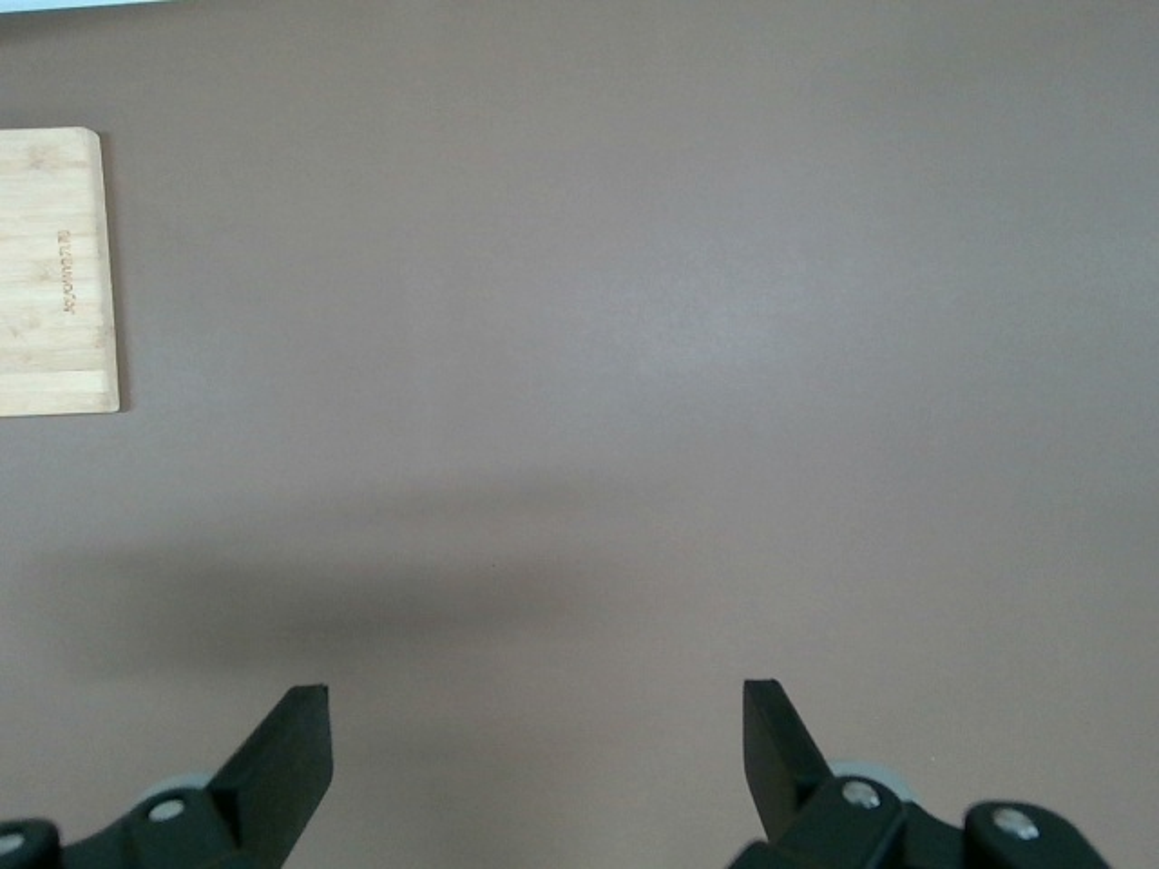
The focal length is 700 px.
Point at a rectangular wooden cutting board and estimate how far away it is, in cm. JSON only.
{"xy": [58, 339], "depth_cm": 59.0}
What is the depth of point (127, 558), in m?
0.614
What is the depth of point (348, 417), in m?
0.604
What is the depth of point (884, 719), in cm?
61.1
